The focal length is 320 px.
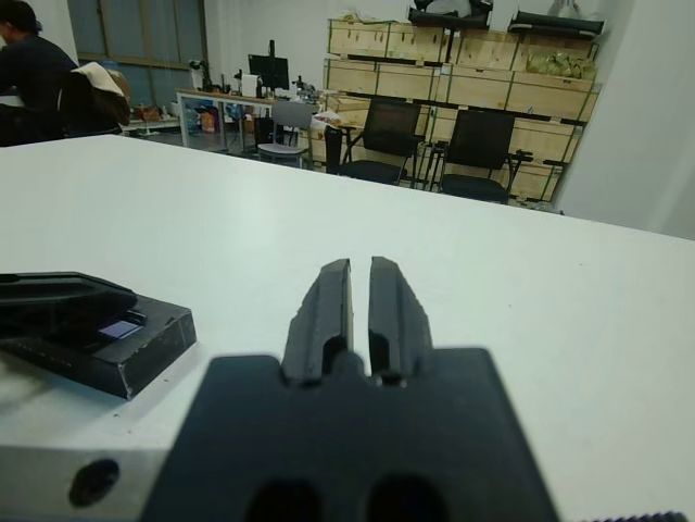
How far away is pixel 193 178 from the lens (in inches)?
22.22

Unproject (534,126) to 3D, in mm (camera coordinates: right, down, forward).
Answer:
(1265, -1094, 2306)

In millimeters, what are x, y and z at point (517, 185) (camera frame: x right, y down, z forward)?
(1216, -717, 2466)

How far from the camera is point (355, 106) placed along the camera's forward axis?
2785 mm

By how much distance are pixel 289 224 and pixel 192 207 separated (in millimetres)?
142

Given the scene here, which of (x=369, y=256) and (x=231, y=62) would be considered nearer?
(x=369, y=256)

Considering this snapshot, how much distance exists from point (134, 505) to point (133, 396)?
0.201 feet

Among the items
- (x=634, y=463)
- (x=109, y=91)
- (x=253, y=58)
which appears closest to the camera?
(x=634, y=463)

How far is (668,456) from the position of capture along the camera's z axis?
178 millimetres

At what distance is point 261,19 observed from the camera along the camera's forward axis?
3.710 meters

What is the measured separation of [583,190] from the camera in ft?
7.372

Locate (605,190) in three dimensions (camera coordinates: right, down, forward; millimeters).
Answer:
(1689, -604, 2189)

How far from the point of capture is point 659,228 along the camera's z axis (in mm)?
2111

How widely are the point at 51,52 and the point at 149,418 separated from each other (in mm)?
2480

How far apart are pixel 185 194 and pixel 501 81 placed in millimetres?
2551

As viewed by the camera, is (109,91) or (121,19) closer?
(109,91)

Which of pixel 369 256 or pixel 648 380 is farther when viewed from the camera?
pixel 369 256

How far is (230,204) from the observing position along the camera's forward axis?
1.526 ft

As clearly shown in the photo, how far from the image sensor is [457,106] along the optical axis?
7.991 ft

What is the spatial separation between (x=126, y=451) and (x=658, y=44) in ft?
9.535

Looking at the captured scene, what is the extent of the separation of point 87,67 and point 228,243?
2275 millimetres

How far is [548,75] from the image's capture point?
218.0 centimetres

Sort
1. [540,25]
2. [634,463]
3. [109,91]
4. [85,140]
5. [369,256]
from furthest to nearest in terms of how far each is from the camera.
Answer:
[540,25] → [109,91] → [85,140] → [369,256] → [634,463]
